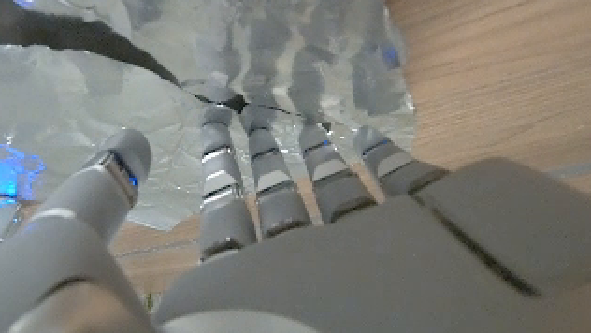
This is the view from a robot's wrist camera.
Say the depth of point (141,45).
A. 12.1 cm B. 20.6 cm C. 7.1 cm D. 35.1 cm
A
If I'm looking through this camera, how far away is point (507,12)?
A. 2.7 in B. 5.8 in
B
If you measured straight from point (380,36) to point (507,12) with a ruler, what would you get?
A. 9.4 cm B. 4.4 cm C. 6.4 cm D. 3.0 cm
B
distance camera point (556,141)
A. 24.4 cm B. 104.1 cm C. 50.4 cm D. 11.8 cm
A
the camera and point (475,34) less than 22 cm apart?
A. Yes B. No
A
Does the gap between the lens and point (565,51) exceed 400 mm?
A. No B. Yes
A
